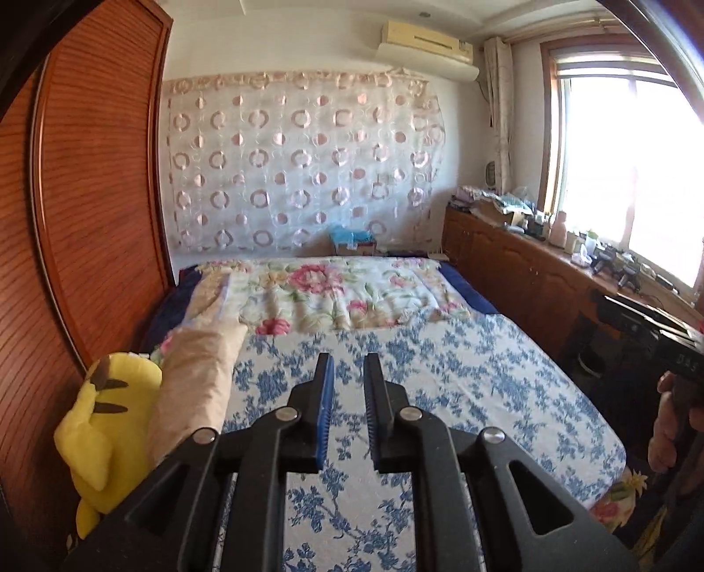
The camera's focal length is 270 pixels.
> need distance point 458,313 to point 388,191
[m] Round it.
roughly 1.35m
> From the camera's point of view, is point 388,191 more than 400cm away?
no
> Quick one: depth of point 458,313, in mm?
roughly 1111mm
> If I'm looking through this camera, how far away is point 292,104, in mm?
roughly 1632mm
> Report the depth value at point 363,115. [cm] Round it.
roughly 177cm
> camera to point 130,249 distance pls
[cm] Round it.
roughly 79cm
